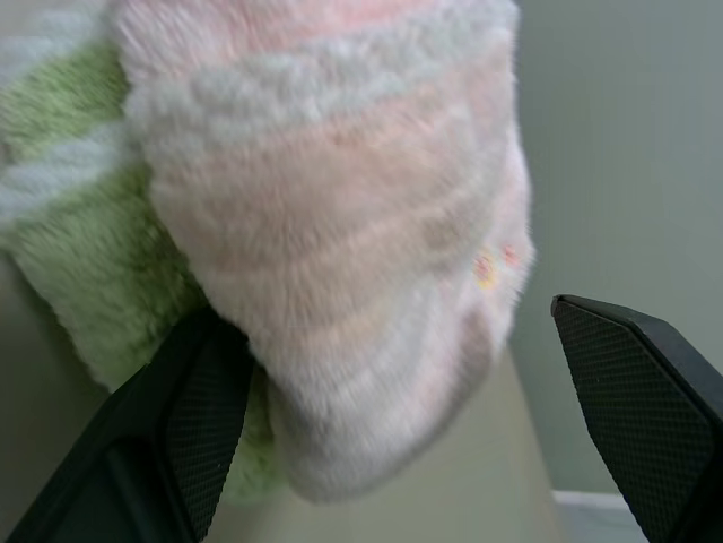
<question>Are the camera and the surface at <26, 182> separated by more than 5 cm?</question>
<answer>yep</answer>
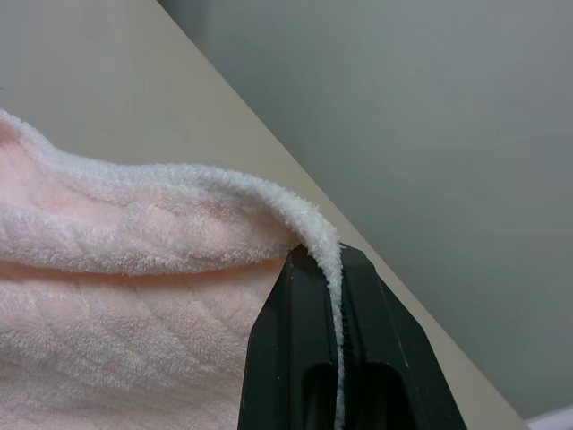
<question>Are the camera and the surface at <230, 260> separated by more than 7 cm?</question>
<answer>yep</answer>
